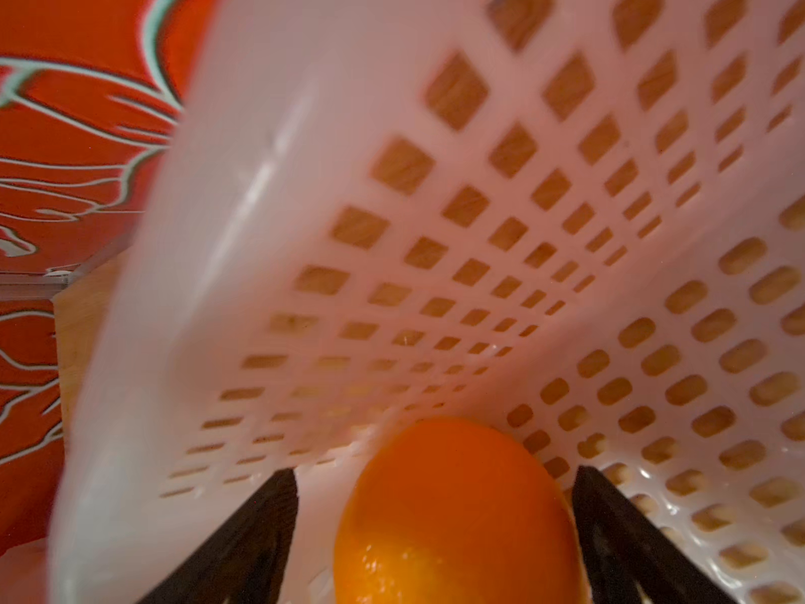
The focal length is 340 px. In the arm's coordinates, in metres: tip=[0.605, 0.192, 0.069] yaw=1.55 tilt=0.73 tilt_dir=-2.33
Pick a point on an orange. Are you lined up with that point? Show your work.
Orange: at (456, 522)
Where the gripper would land, going straight down: (439, 487)
Error right in the picture ≈ 0.010 m
Error up in the picture ≈ -0.002 m
Picture right, in the arm's axes = (cos(yaw), sin(yaw)) = (cos(1.55), sin(1.55)) = (0.021, 1.000)
Picture up, in the arm's axes = (-sin(yaw), cos(yaw)) = (-1.000, 0.021)
Move = error right * picture right + error up * picture up = 0.010 * (0.021, 1.000) + (-0.002) * (-1.000, 0.021) = (0.002, 0.010) m
Target = tip + move = (0.605, 0.192) + (0.002, 0.010) = (0.607, 0.202) m
Length of the move = sqrt(0.002^2 + 0.010^2) = 0.010 m
Lined up (within 0.02 m)? 0.010 < 0.02, so yes
